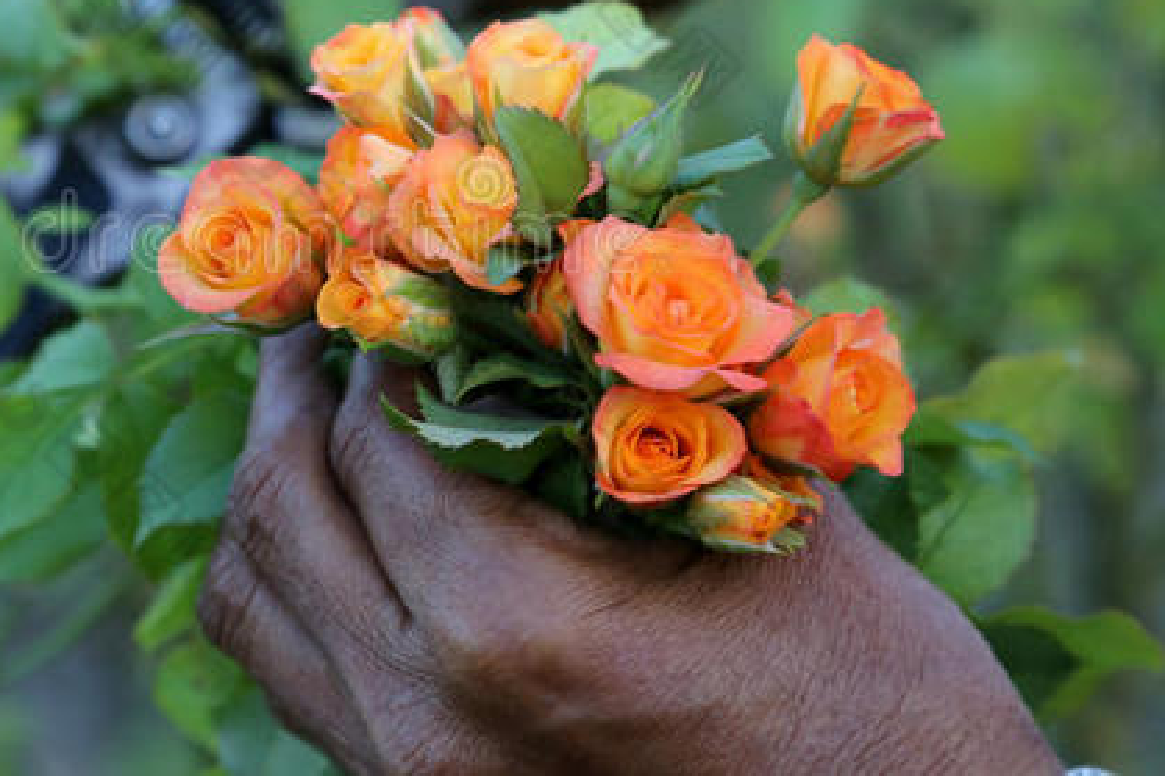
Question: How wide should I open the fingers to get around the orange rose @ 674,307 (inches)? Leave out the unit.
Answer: 1.4

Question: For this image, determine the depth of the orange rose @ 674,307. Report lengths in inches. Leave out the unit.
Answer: 14.5

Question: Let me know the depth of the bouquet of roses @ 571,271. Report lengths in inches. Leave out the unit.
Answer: 14.8

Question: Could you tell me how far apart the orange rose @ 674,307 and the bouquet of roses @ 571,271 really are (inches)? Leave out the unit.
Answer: 0.7

